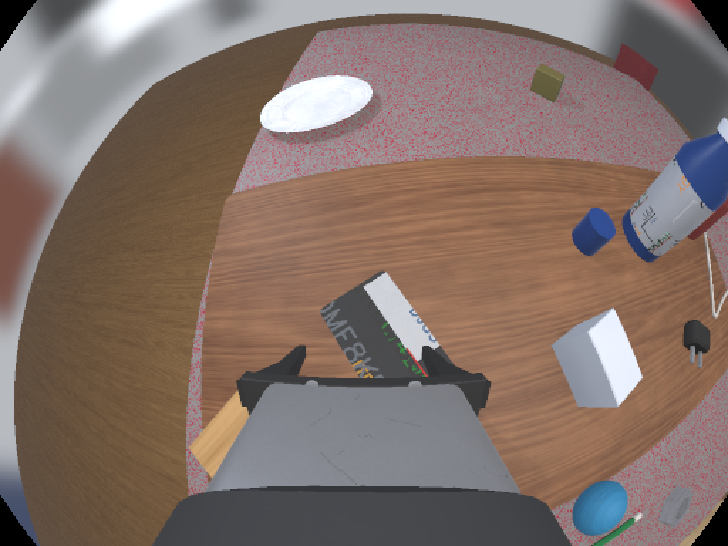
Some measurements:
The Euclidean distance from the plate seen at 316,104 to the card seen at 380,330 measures 0.286 metres.
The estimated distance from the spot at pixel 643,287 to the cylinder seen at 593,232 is 0.096 metres.
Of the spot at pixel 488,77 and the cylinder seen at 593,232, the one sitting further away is the spot at pixel 488,77.
